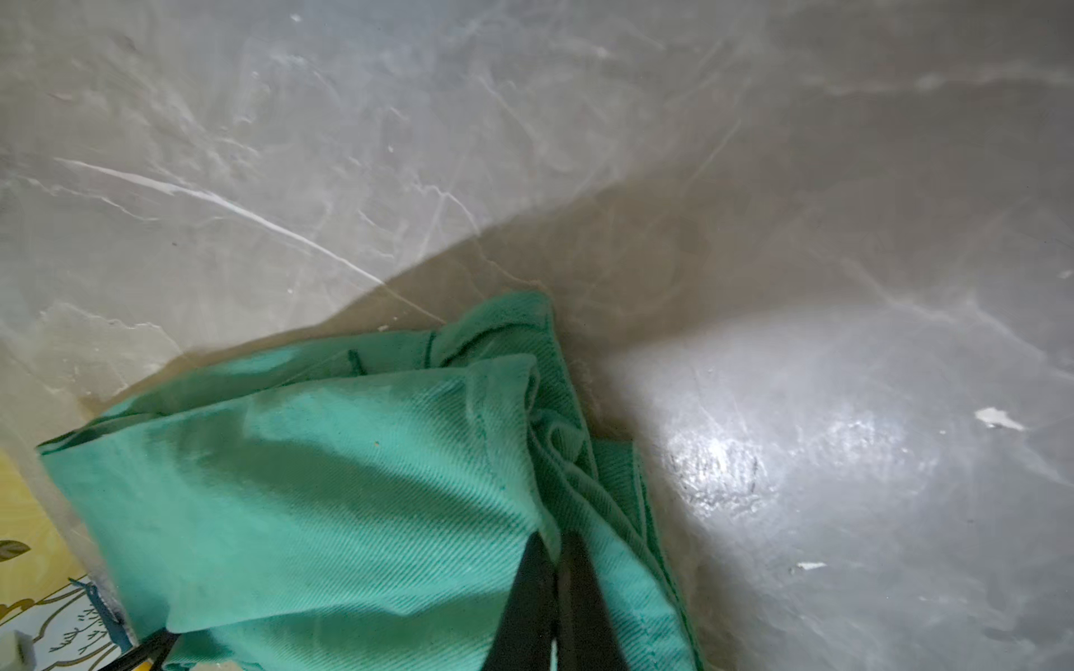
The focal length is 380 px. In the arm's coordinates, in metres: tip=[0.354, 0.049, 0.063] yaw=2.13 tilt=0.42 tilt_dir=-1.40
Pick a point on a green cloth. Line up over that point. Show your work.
Green cloth: pixel (311, 436)
Spot straight below the gripper: (595, 447)
Error right in the image ≈ -0.121 m
Error up in the image ≈ -0.012 m, after correcting for the viewing angle (in raw pixels, the point is above the landing spot)
Image right, in the arm's axes = (cos(yaw), sin(yaw)) = (cos(2.13), sin(2.13)) = (-0.531, 0.848)
Image up, in the arm's axes = (-sin(yaw), cos(yaw)) = (-0.848, -0.531)
Move = error right × image right + error up × image up = -0.121 × (-0.531, 0.848) + (-0.012) × (-0.848, -0.531) = (0.074, -0.096) m
Goal = tip + move = (0.354, 0.049) + (0.074, -0.096) = (0.428, -0.047) m
Distance to move = √(0.074² + (-0.096)²) = 0.121 m
Lined up already (within 0.02 m)? 0.121 ≥ 0.02, so no
